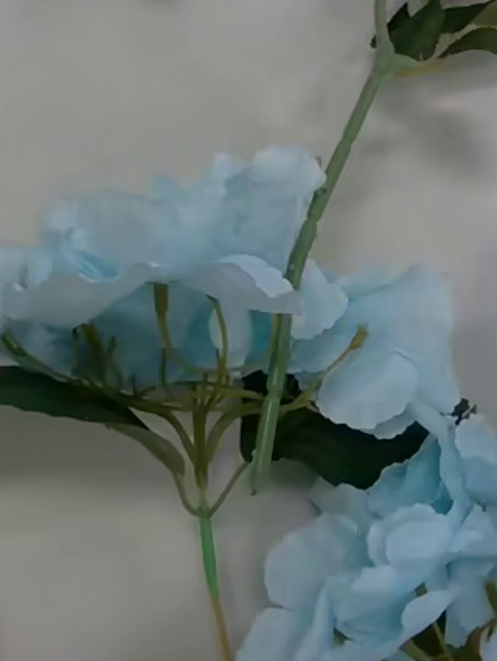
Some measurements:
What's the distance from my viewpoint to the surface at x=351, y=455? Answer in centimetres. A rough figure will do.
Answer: 23 centimeters
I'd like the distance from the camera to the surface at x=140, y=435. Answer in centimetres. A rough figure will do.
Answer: 23 centimeters
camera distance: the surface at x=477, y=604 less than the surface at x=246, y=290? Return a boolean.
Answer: false
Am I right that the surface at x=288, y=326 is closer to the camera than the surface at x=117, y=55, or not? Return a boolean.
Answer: true
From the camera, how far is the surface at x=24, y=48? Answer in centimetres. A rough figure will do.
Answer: 24 centimeters
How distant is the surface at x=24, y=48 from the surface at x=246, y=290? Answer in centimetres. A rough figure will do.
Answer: 15 centimeters
